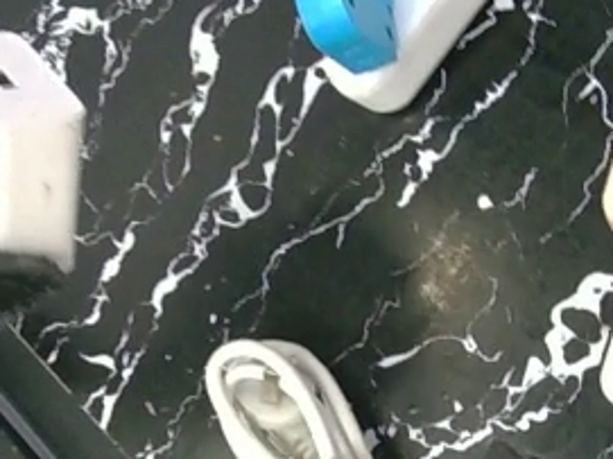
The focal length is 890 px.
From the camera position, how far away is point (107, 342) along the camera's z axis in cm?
43.4

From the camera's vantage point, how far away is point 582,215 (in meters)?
0.35

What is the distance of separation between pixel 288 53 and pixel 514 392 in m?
0.18

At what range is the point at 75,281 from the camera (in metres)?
0.45

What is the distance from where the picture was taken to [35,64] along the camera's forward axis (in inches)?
10.39

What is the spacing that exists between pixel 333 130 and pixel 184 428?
15.3 centimetres

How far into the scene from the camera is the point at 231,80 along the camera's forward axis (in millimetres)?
429

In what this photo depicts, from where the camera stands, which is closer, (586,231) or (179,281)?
(586,231)

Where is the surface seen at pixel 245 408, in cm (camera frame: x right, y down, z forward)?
(-2.5, 7.3, 35.8)

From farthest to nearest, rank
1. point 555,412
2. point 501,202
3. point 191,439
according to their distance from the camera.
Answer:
point 191,439 > point 501,202 > point 555,412

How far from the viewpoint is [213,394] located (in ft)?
1.17

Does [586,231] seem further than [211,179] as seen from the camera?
No

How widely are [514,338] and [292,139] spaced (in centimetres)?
13.4

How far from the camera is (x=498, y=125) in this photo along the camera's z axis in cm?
37.3

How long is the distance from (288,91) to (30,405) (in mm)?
210

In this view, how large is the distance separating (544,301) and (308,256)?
103mm

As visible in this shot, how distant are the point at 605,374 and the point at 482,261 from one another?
7.3 centimetres

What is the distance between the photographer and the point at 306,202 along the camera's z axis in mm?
402

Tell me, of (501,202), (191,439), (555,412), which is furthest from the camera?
(191,439)

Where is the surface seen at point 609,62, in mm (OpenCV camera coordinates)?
(116, -63, 360)

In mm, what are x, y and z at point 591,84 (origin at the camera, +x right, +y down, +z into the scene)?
(109, -55, 361)

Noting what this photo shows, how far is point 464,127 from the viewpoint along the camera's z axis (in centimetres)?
37.9
